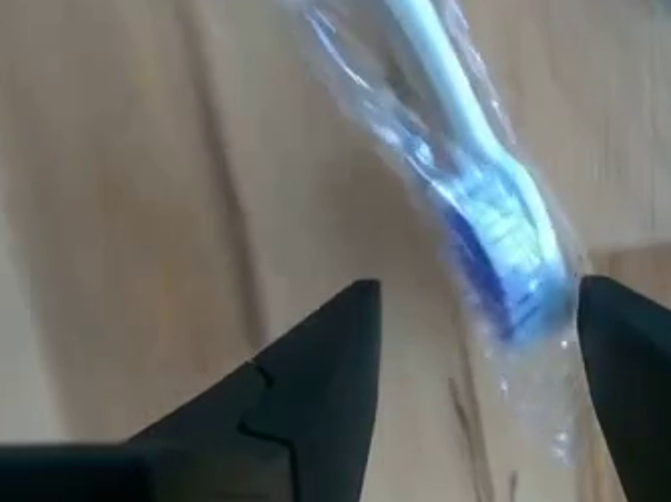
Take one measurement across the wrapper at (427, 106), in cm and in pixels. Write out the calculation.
True size ≈ 2.1 cm
Edges: (373, 139), (485, 72)
Size in the image = √((485 − 373)² + (139 − 72)²) = 131 px
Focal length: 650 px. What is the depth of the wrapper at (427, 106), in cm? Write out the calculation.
Depth = focal length × true size / size in the image = 650 × 2.1 / 131 = 10.4 cm
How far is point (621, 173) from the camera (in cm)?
10.5
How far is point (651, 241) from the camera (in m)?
0.107
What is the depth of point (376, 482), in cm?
11.6
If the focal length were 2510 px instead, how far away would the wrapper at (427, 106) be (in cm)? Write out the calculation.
Depth = focal length × true size / size in the image = 2510 × 2.1 / 131 = 40.2 cm
